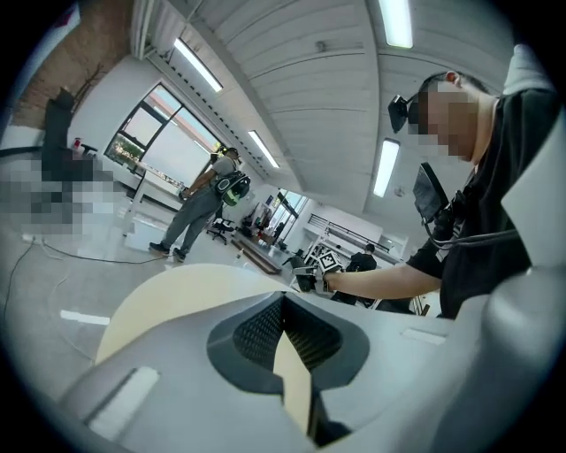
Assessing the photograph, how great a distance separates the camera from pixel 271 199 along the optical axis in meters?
5.657

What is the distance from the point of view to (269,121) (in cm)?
222.2

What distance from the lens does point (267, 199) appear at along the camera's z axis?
232.18 inches

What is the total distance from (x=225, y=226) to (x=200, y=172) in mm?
1976

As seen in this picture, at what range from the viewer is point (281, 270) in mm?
4007

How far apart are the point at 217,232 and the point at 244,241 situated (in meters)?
1.148

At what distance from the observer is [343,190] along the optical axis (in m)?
3.208

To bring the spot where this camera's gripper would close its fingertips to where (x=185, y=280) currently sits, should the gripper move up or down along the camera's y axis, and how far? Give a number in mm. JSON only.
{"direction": "down", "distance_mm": 108}

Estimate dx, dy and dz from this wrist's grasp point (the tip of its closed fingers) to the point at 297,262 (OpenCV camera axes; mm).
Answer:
(61, 101, 470)

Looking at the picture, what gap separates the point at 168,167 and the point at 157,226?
2.028 metres

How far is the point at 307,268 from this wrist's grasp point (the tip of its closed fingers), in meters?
0.433

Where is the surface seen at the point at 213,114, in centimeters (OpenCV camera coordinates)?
(-188.6, -312.7, 279.7)

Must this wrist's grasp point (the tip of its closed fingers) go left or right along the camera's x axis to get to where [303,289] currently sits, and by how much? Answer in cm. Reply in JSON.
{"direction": "right", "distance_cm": 8.4}

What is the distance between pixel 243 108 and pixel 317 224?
4850 mm

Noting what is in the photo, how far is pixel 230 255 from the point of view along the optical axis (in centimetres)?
308.9

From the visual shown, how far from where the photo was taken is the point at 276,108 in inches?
75.79

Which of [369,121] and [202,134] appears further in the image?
[202,134]

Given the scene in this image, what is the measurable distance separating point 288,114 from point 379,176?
1.839 meters

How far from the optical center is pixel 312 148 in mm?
2476

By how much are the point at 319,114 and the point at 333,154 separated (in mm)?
840

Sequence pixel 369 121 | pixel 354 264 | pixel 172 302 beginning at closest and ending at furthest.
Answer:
pixel 172 302
pixel 369 121
pixel 354 264

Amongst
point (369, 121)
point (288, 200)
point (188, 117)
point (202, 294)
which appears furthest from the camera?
point (288, 200)

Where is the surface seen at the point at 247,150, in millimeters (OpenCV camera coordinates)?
(-1196, -2647, 4161)

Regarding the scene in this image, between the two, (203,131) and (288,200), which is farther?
(288,200)

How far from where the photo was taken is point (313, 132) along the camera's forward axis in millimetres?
2066

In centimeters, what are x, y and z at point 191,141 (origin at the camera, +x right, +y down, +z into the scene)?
(-259.3, -248.7, 300.9)
